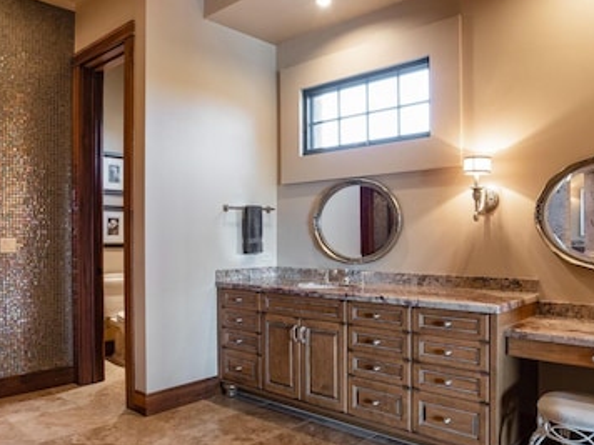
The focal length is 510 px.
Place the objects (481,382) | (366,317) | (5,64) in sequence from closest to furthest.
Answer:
(481,382), (366,317), (5,64)

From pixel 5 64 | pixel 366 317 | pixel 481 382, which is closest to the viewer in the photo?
pixel 481 382

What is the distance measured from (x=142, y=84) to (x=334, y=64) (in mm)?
1526

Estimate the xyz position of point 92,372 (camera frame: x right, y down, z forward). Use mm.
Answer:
(-1740, 1275, 4257)

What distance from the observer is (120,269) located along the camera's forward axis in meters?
5.71

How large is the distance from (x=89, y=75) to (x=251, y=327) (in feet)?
8.40

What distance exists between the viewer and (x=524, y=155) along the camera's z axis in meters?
3.23

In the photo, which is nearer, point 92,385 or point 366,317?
point 366,317

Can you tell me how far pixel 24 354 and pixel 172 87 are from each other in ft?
7.97

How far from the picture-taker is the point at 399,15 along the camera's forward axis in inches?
148

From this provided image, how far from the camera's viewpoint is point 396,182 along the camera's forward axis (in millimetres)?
3821

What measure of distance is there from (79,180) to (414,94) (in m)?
2.81

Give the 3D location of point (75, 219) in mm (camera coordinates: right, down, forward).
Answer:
(-1890, -28, 4272)

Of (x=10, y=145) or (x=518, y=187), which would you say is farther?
(x=10, y=145)

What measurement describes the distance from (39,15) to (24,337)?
265cm

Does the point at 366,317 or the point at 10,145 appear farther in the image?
the point at 10,145

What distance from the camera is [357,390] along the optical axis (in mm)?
3157

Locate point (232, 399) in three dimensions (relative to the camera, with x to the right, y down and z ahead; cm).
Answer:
(-50, 136, 389)

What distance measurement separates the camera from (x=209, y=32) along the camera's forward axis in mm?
4008

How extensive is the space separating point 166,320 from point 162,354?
0.78ft

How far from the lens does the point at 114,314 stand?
17.6 feet

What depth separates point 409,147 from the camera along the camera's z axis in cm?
367

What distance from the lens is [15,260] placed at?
3991 millimetres
